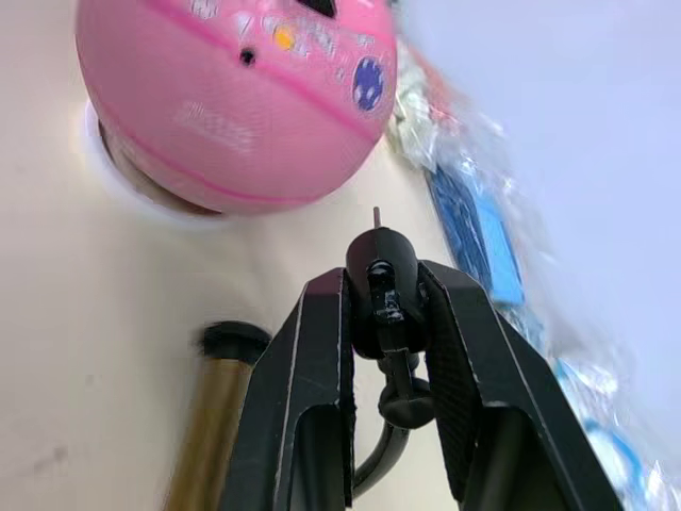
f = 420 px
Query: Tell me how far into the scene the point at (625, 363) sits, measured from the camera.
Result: 56 cm
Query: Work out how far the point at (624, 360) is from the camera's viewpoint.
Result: 56 cm
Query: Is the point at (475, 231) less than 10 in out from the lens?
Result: no
